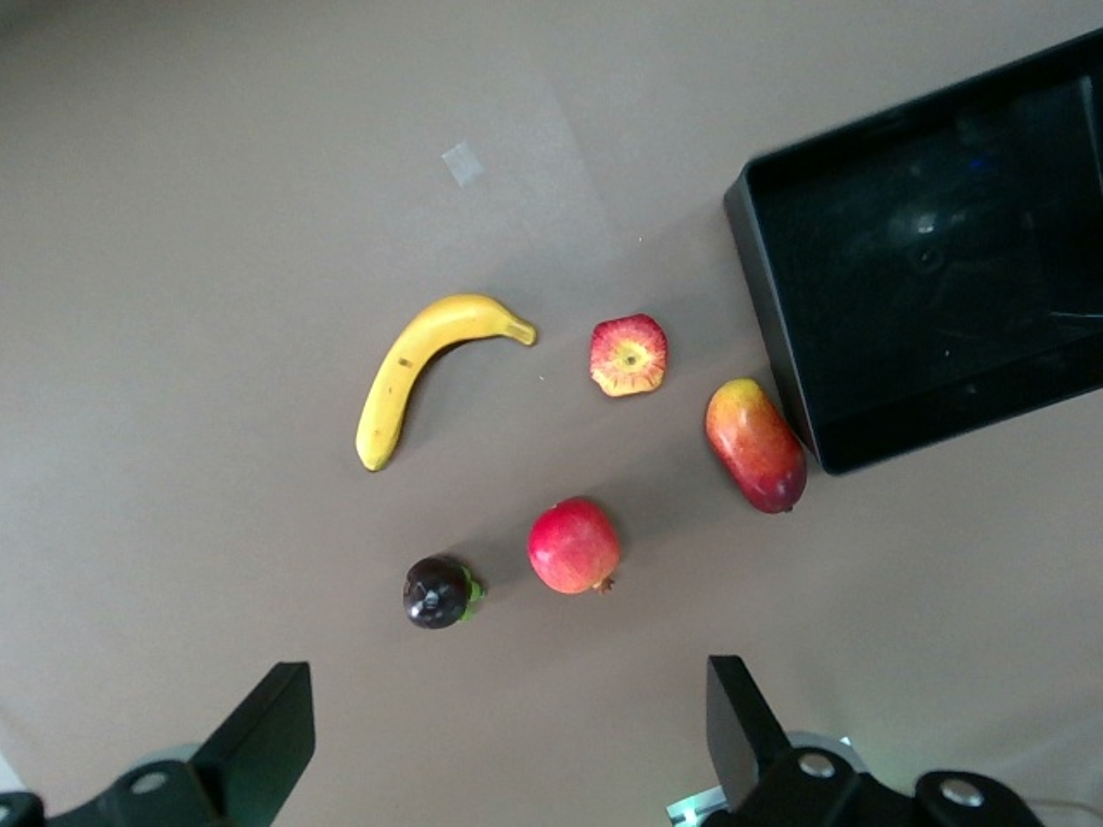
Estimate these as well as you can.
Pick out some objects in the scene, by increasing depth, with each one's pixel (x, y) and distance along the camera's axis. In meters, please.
1. red apple: [628, 354], 0.524 m
2. yellow banana: [452, 319], 0.542 m
3. red apple: [755, 445], 0.546 m
4. red apple: [573, 545], 0.549 m
5. black plastic bin: [928, 269], 0.563 m

